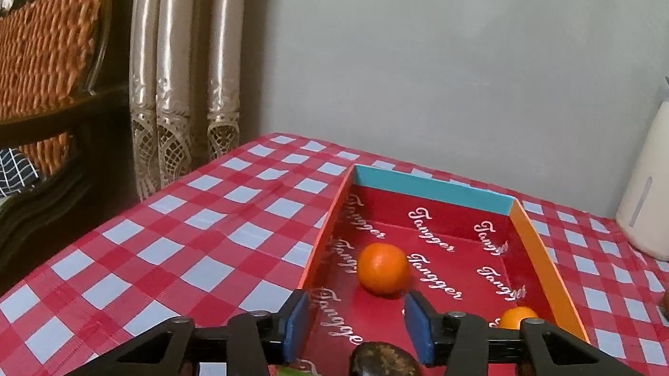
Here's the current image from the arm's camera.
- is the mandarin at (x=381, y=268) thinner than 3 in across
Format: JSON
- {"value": true}
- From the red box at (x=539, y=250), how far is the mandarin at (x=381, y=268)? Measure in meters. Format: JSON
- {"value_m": 0.126}
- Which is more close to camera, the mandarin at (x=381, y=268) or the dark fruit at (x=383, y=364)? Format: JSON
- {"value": "dark fruit"}
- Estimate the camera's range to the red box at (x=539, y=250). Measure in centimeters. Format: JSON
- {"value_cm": 25.3}
